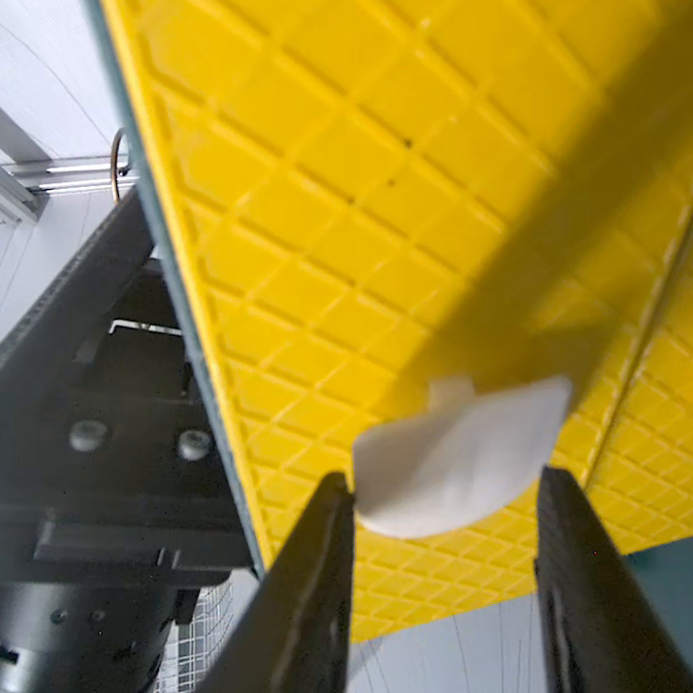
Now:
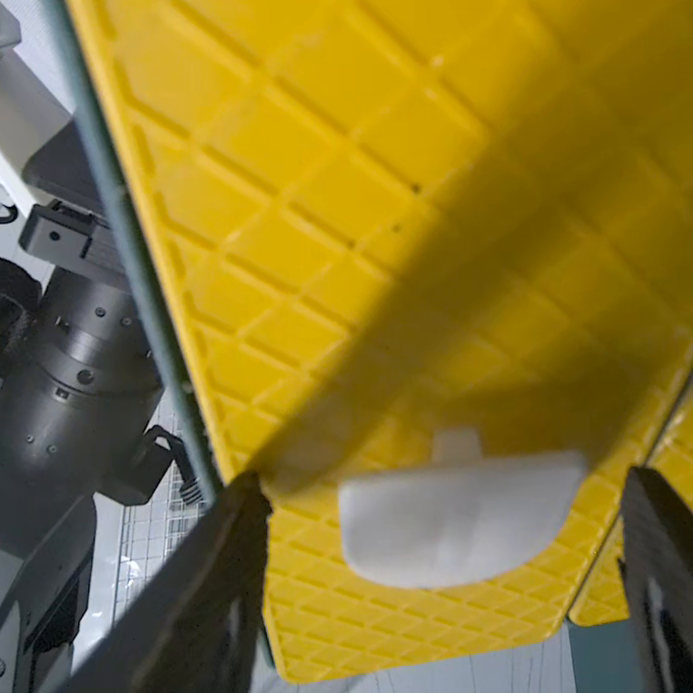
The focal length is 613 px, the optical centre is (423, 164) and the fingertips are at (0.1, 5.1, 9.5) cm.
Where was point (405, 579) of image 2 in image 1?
[414, 529]
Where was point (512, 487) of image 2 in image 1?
[508, 418]
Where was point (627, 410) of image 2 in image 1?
[602, 346]
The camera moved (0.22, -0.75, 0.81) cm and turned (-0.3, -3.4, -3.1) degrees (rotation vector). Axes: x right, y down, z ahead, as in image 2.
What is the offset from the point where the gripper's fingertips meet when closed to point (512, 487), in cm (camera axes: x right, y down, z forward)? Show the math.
Same point in image 1: (508, 418)
Lens distortion: small
With the camera's turn undone = (508, 418) rotated by (0.3, 3.4, 3.1) degrees = (531, 422)
Shift in y = 422 - 487 = -65 px
Pixels from centre = 422 - 164 = 258 px
Depth = (focal length × move down - pixels from centre × move ahead) / shift = (613 × (-0.75) - 258 × 0.81) / (-65) = (-459.75 - 208.98) / (-65) = -668.73 / (-65) = 10.3 cm
Right of the camera ≈ 1.5 cm
Down from the camera ≈ 5.1 cm
Offset = (right, down, depth) - fingertips = (1.5, 5.1, 10.3) - (0.1, 5.1, 9.5) = (1.4, 0.0, 0.8) cm
Between the fingers? maybe
